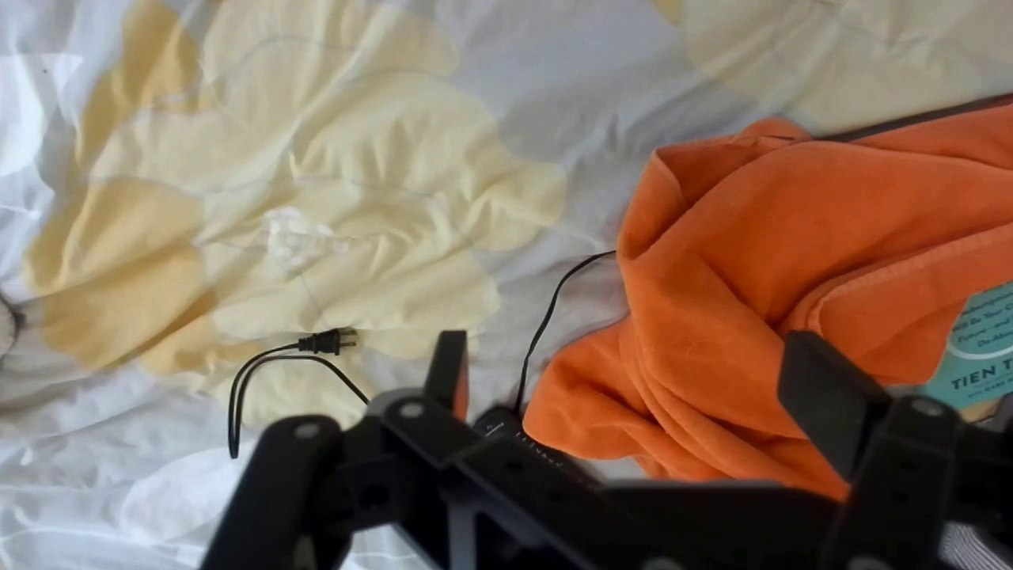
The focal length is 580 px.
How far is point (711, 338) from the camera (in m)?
0.461
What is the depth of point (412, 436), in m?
0.106
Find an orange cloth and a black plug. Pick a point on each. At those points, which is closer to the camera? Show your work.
Orange cloth: pixel (793, 232), depth ≈ 47.2 cm
Black plug: pixel (335, 339), depth ≈ 53.9 cm
Compare the depths: 47.2 < 53.9
Closer to the camera: orange cloth
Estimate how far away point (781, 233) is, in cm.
47.1
